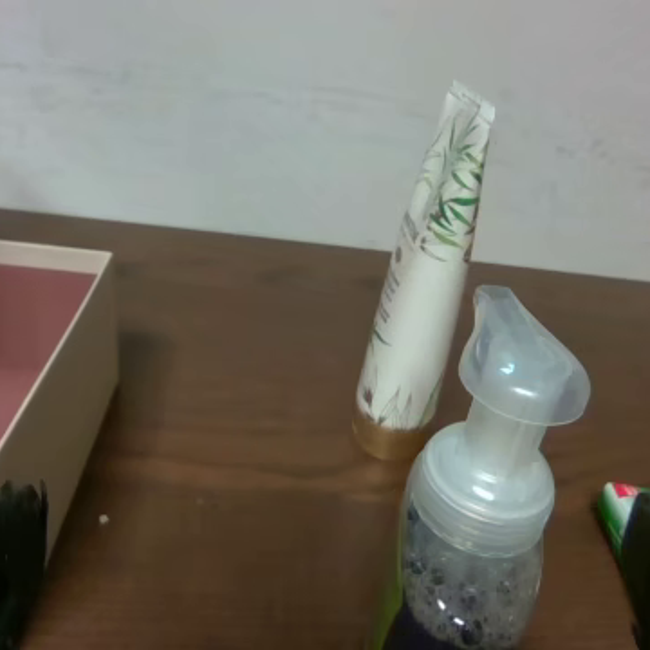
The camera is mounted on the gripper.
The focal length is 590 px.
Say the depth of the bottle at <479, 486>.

About 16.6 centimeters.

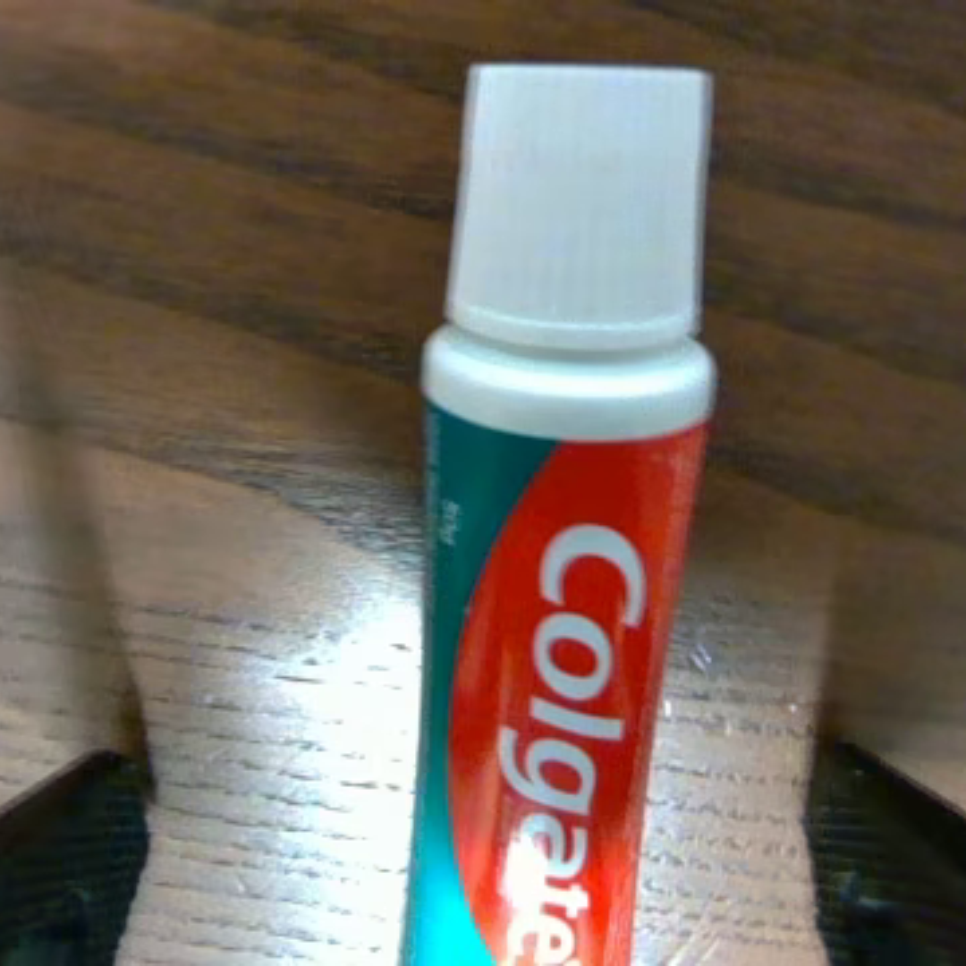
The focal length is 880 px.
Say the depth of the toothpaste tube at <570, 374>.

About 5.8 centimeters.

